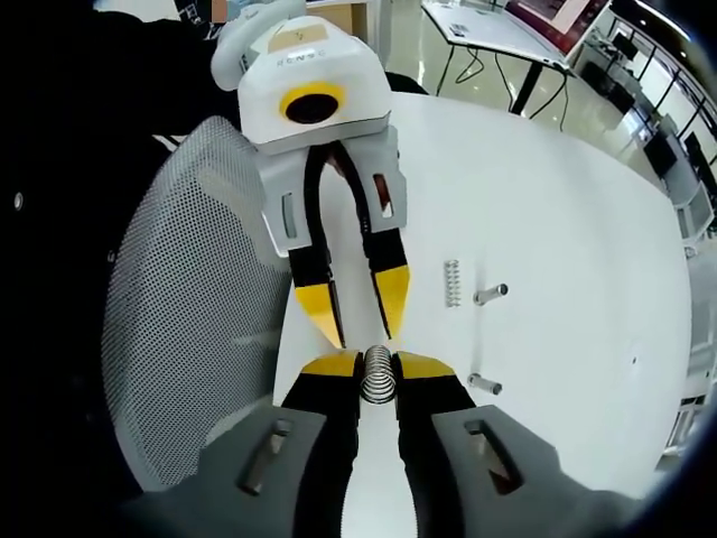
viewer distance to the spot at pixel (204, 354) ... 18.4 cm.
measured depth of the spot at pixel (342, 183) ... 31.7 cm.
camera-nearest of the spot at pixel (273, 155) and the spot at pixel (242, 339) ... The spot at pixel (273, 155).
